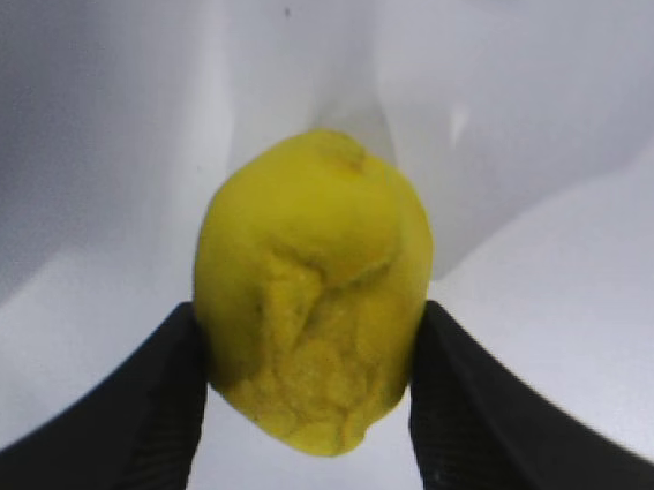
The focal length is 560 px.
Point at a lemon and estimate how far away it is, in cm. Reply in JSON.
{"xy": [316, 248], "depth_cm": 10.1}
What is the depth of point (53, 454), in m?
0.067
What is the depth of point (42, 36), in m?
0.131
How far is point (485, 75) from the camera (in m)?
0.119
